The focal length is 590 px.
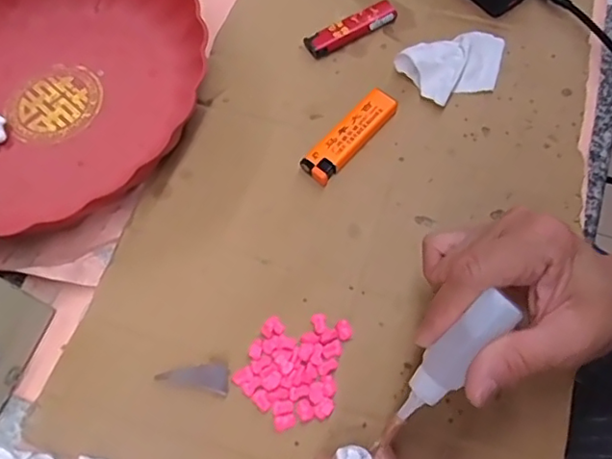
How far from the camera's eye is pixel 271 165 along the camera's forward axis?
1.362 feet

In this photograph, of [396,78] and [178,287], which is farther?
[396,78]

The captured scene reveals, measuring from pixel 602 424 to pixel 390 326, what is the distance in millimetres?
140

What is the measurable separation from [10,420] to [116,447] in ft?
0.218

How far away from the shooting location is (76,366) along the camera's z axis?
0.374 m

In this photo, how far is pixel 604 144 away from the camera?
407mm

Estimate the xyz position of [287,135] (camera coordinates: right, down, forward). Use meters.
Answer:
(-0.012, -0.069, 0.425)

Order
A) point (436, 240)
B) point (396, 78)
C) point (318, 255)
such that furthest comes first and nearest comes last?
point (396, 78) > point (318, 255) > point (436, 240)

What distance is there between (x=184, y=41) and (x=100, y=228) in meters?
0.148

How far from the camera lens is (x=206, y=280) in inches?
15.20

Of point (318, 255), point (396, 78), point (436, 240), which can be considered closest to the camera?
point (436, 240)

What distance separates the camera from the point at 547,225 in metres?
0.269

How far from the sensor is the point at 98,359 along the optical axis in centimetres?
37.5

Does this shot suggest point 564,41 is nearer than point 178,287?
No

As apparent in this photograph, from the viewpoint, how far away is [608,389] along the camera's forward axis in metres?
0.360

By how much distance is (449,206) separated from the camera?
39.2 centimetres

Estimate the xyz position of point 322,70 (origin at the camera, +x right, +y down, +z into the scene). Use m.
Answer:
(0.014, -0.122, 0.443)

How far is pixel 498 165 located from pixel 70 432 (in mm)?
312

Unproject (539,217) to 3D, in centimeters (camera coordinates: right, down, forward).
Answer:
(11.1, -0.6, 27.1)

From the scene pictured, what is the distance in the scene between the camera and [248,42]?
0.455 meters

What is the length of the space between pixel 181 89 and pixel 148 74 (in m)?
0.033

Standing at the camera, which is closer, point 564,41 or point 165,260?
point 165,260

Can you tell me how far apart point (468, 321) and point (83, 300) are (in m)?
0.246
